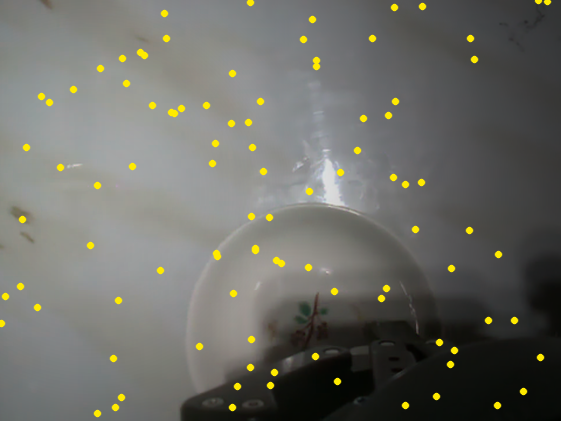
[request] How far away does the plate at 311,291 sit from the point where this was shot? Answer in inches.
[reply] 8.9
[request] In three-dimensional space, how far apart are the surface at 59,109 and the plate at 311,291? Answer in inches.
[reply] 5.5
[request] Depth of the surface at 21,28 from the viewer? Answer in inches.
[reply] 9.7
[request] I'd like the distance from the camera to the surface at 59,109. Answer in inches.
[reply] 9.5
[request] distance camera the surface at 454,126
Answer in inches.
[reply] 9.1
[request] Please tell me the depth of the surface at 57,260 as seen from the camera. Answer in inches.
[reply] 9.3
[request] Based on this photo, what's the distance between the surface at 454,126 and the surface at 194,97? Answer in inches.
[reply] 4.6
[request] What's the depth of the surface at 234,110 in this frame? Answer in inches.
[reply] 9.4
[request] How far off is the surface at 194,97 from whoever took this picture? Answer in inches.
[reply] 9.4
